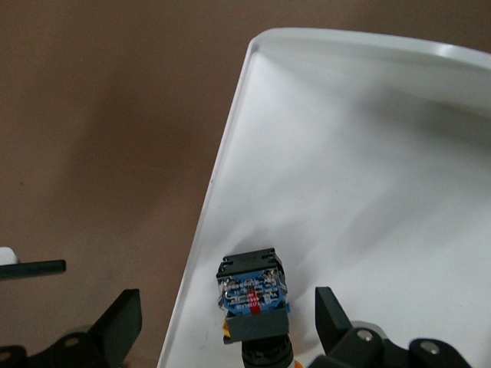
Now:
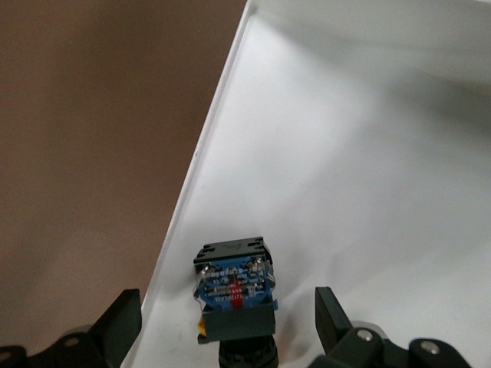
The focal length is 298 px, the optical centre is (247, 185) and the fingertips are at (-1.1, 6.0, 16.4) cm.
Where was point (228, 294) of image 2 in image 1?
[247, 302]
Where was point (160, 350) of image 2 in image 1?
[191, 348]
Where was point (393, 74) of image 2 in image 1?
[386, 99]
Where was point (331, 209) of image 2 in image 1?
[333, 221]
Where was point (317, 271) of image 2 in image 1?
[323, 275]
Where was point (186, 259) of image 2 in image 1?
[209, 271]
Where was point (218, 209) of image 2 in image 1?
[234, 226]
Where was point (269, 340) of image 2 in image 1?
[284, 338]
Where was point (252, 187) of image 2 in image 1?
[263, 205]
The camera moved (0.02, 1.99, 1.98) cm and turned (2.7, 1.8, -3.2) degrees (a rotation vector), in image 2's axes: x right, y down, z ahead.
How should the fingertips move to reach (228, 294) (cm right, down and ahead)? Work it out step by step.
Same point in image 1: (247, 302)
Lens distortion: small
Without the rotation = (247, 302) rotated by (-2.7, -1.8, 3.2) degrees = (230, 318)
Disparity in y = 318 - 294 = 24 px
Pixels from centre = 318 - 185 = 133 px
Depth = (focal length · move down - pixels from centre · move ahead) / disparity = (298 · 1.99 - 133 · 1.98) / 24 = (593.02 - 263.34) / 24 = 329.68 / 24 = 13.7 cm
Right of the camera = (x - centre x) · depth / focal length = (228 - 247) · 13.7 / 298 = -0.9 cm
Down from the camera = (y - centre y) · depth / focal length = (294 - 185) · 13.7 / 298 = 5.0 cm
From the fingertips = (right, down, depth) - fingertips = (-0.9, 5.0, 13.7) - (-1.1, 6.0, 16.4) = (0.2, -1.0, -2.7) cm
Between the fingers? maybe
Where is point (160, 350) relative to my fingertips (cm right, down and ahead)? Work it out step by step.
Same point in image 1: (191, 348)
Lens distortion: small
Without the rotation = (191, 348) rotated by (-2.7, -1.8, 3.2) degrees = (170, 364)
Disparity in y = 364 - 350 = 14 px
Pixels from centre = 364 - 185 = 179 px
Depth = (focal length · move down - pixels from centre · move ahead) / disparity = (298 · 1.99 - 179 · 1.98) / 14 = (593.02 - 354.42) / 14 = 238.6 / 14 = 17.0 cm
Right of the camera = (x - centre x) · depth / focal length = (160 - 247) · 17.0 / 298 = -5.0 cm
Down from the camera = (y - centre y) · depth / focal length = (350 - 185) · 17.0 / 298 = 9.4 cm
From the fingertips = (right, down, depth) - fingertips = (-5.0, 9.4, 17.0) - (-1.1, 6.0, 16.4) = (-3.9, 3.4, 0.6) cm
Between the fingers? no
